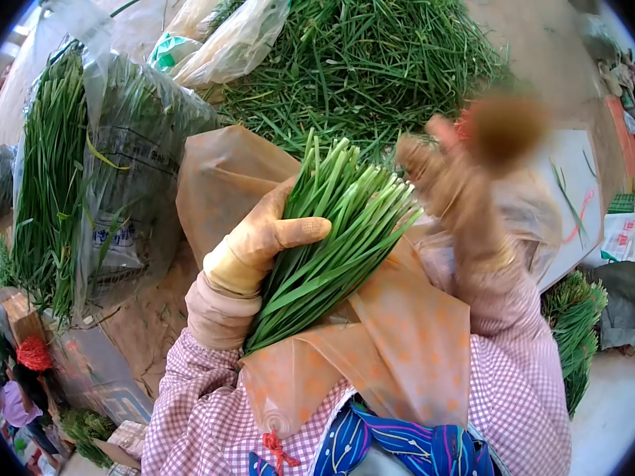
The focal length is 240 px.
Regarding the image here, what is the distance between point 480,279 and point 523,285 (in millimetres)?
65

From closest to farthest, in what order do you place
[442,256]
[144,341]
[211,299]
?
[211,299] < [442,256] < [144,341]

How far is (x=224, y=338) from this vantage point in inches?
9.73

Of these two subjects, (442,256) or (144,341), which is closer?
(442,256)

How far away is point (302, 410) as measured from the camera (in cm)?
14.3

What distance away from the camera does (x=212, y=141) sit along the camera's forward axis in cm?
25.0

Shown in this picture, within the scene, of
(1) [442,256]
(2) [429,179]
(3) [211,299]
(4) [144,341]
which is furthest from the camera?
(4) [144,341]

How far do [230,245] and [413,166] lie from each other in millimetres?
227

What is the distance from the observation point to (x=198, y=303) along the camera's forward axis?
22.6 centimetres

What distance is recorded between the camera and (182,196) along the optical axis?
26.6cm

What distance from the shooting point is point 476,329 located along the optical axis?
0.271 meters

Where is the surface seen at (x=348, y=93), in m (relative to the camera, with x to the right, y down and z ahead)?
(0.084, -0.398, 0.582)

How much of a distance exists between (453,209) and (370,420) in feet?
0.758

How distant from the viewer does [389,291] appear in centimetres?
25.0

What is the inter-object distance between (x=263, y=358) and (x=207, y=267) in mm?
108

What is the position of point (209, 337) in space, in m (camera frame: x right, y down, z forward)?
(-0.122, 0.113, 0.240)

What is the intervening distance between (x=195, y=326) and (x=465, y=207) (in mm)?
334

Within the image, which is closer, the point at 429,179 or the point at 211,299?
the point at 211,299

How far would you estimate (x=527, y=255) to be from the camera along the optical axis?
260 millimetres

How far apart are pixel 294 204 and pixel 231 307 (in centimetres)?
12.2

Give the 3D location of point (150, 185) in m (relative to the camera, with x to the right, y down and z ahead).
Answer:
(-0.305, -0.097, 0.361)

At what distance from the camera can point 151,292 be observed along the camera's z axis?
26.29 inches
